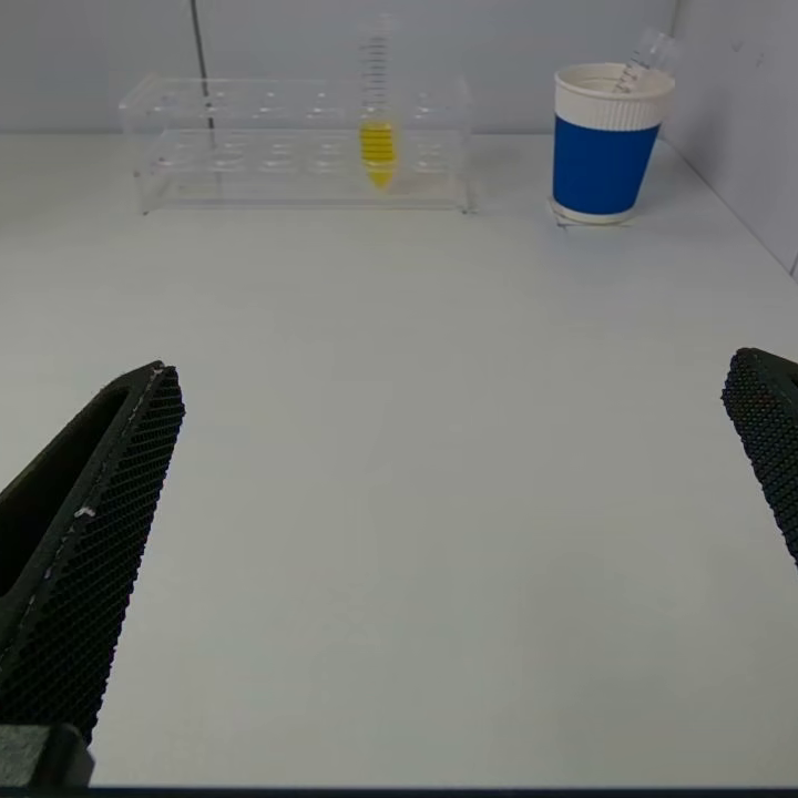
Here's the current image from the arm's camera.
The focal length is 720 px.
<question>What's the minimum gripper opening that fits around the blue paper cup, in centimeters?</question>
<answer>About 6.3 cm.</answer>
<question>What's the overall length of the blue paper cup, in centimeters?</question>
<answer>About 10.9 cm.</answer>
